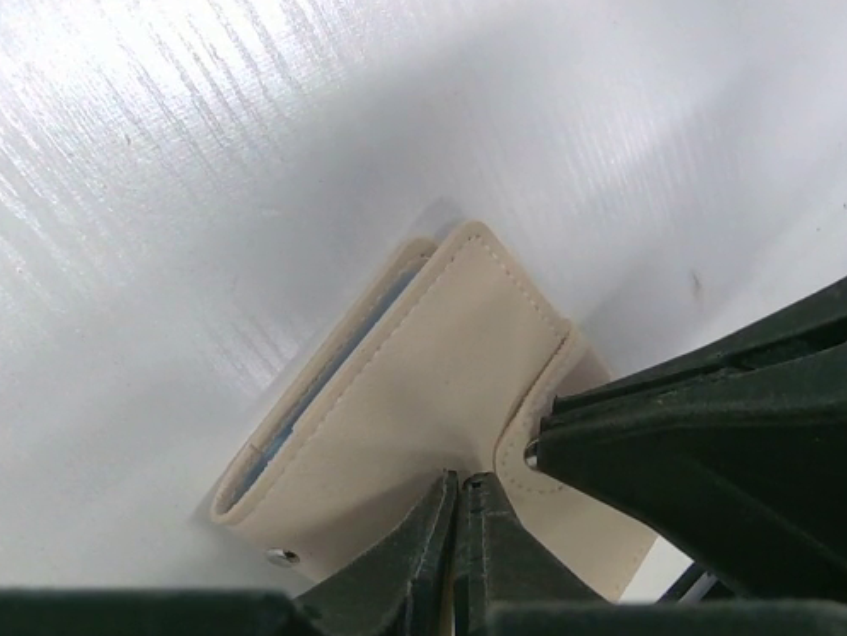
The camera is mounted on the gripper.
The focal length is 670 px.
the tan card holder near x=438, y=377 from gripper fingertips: 0.026 m
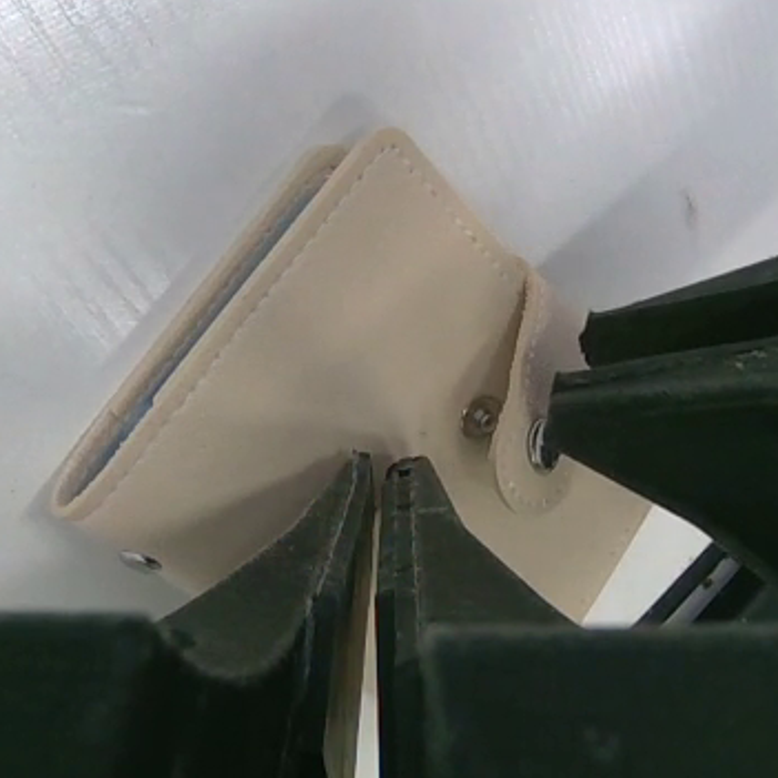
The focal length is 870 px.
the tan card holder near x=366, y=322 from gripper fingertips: 0.027 m
